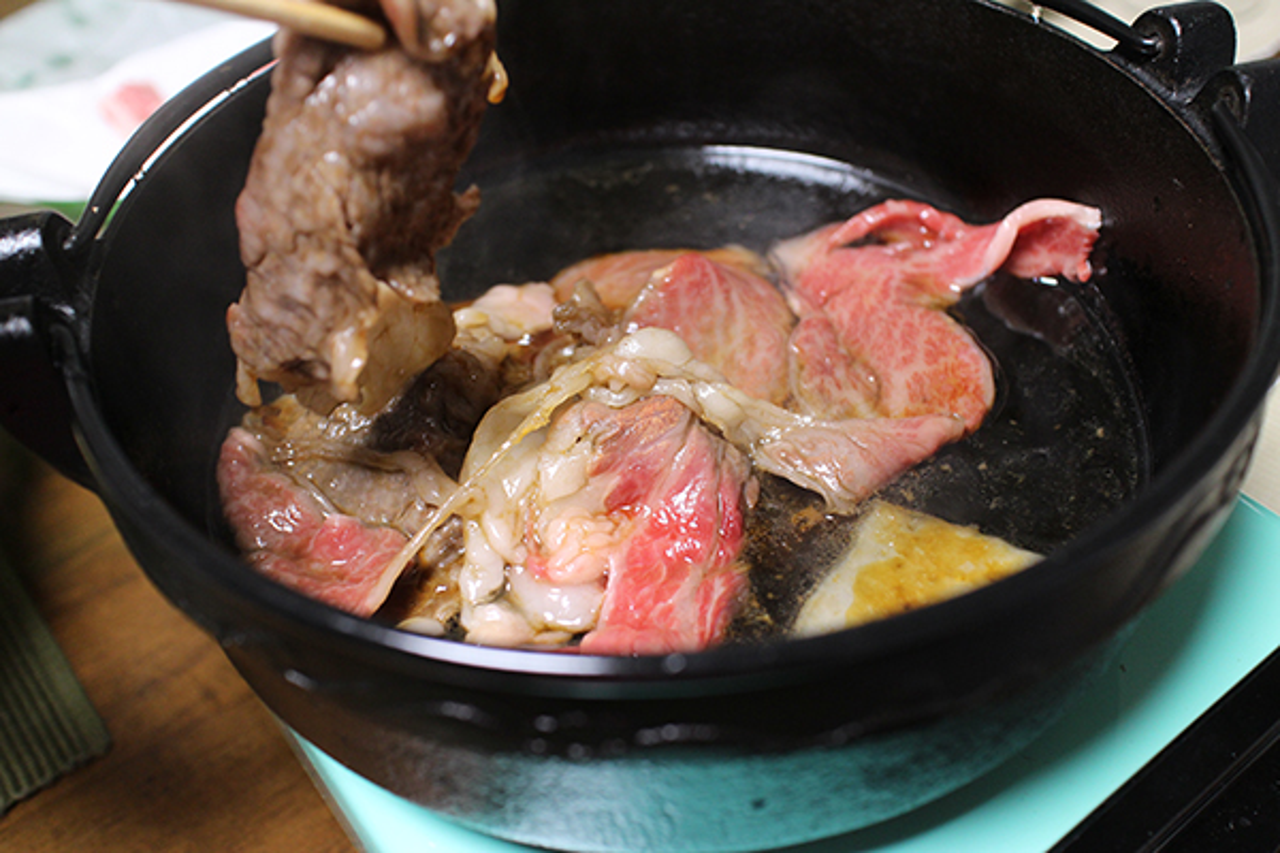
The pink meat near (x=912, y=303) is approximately 55 millimeters in width.
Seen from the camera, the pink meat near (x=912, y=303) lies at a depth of 300 millimeters.
